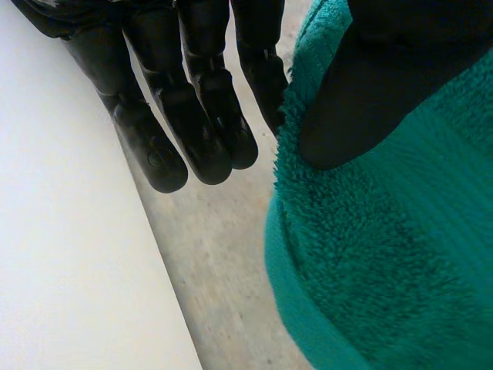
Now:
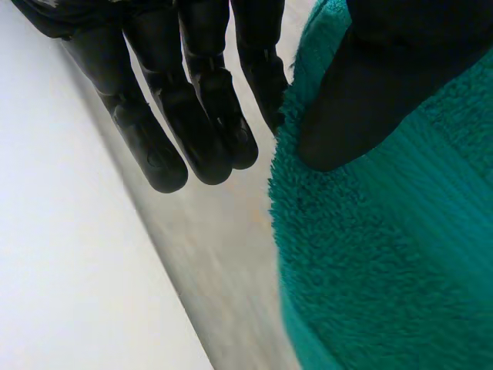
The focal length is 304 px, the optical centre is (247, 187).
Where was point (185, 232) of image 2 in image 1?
[208, 285]
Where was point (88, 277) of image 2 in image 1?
[111, 329]
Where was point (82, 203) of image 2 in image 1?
[112, 251]
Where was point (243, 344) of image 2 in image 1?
out of view
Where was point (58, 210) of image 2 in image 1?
[90, 259]
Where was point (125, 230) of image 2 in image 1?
[150, 280]
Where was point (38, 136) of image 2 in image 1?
[81, 186]
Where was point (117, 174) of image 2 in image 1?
[147, 223]
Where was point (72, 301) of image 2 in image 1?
[93, 353]
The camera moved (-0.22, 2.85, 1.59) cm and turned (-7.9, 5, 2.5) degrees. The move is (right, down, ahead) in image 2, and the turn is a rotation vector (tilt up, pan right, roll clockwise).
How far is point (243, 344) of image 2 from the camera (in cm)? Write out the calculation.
Match in image 1: out of view, so can't triangulate
Depth by eye ≈ 53.8 cm
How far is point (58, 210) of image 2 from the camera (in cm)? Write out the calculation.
Match in image 1: (90, 259)
Lens distortion: small
Corrected for the turn = (90, 259) rotated by (7.9, -5, -2.5) degrees = (62, 226)
Parallax in y = 226 − 210 = 16 px
Pixels from centre = 226 − 187 = 39 px
Depth = (focal length × move down − pixels from centre × move ahead) / parallax = (304 × 2.85 − 39 × 1.59) / 16 = (866.4 − 62.01) / 16 = 804.39 / 16 = 50.3 cm
